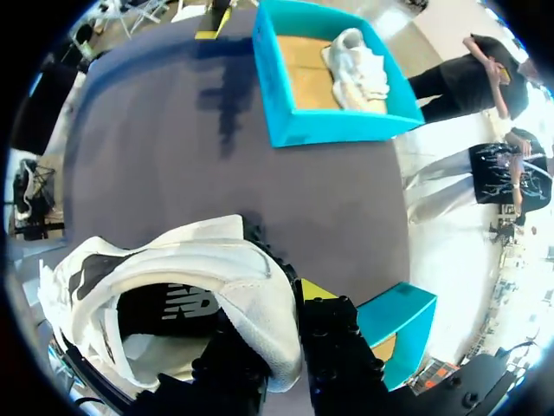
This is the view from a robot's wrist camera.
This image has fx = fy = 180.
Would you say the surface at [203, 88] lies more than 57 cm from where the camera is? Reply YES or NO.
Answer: NO.
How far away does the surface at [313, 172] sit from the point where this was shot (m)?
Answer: 0.364 m.
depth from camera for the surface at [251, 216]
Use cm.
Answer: 33.5 cm.
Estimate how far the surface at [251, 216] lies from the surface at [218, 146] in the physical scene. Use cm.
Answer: 15.1 cm.
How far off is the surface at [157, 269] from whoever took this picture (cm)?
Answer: 6.7 cm.
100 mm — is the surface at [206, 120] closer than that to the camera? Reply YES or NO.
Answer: NO.
